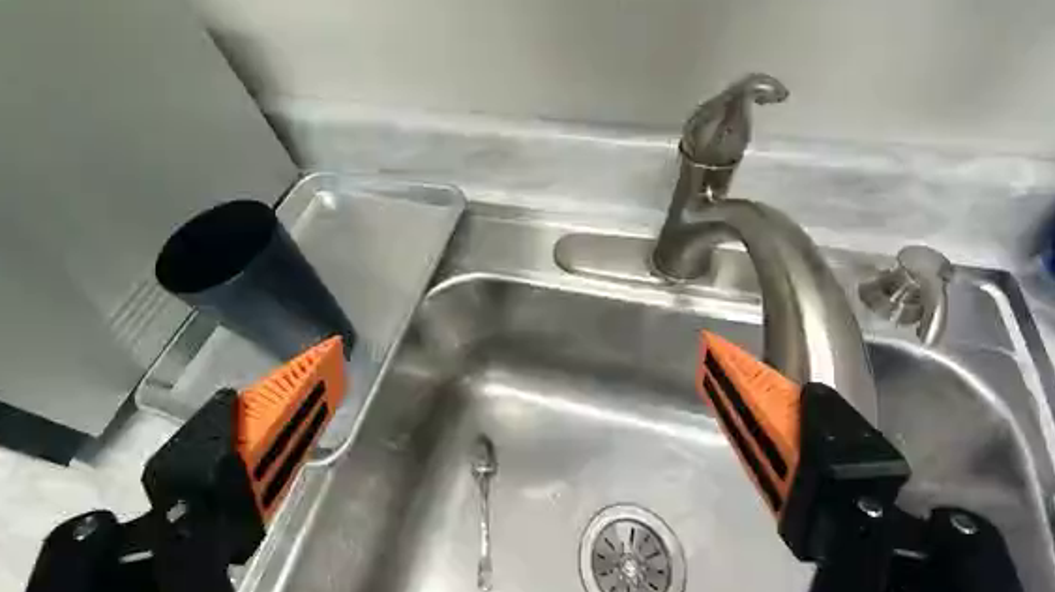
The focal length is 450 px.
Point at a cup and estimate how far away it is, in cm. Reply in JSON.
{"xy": [259, 280], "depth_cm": 31.9}
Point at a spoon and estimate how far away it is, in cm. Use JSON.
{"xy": [484, 510], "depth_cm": 53.7}
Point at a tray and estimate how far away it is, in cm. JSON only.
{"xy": [403, 199], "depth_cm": 57.4}
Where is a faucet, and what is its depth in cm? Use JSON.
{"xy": [799, 285], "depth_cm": 22.1}
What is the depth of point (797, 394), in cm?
13.7
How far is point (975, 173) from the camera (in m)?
0.397
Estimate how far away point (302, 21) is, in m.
0.483
